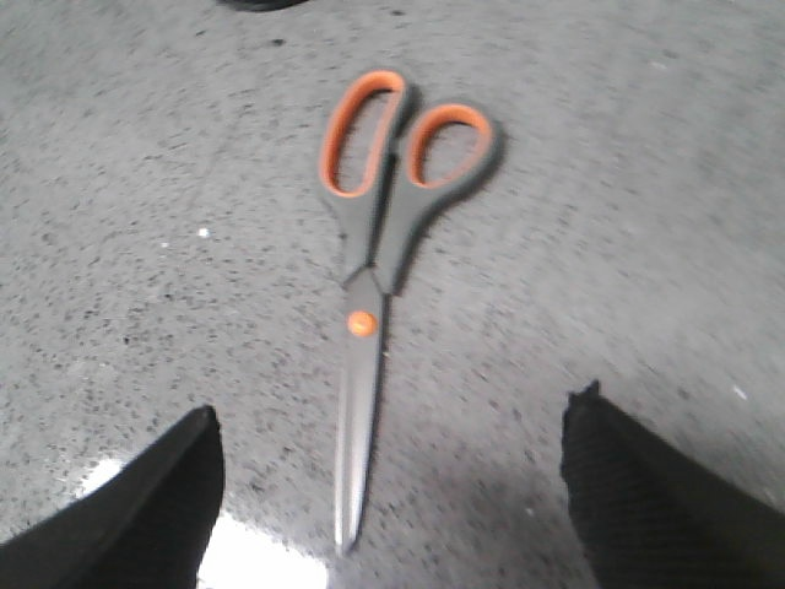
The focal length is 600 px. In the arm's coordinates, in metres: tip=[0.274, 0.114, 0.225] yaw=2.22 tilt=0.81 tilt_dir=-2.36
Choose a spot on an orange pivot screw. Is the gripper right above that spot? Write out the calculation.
Orange pivot screw: pixel (361, 322)
Going straight down, the gripper lands at: (444, 498)
Gap right in the image ≈ -0.027 m
Gap up in the image ≈ 0.066 m
Image right, in the arm's axes = (cos(yaw), sin(yaw)) = (cos(2.22), sin(2.22)) = (-0.605, 0.797)
Image up, in the arm's axes = (-sin(yaw), cos(yaw)) = (-0.797, -0.605)
Move = gap right × image right + gap up × image up = -0.027 × (-0.605, 0.797) + 0.066 × (-0.797, -0.605) = (-0.036, -0.061) m
Target = tip + move = (0.274, 0.114) + (-0.036, -0.061) = (0.238, 0.053) m
Distance to move = √((-0.036)² + (-0.061)²) = 0.071 m
Lined up (within 0.02 m)? 0.071 ≥ 0.02, so no
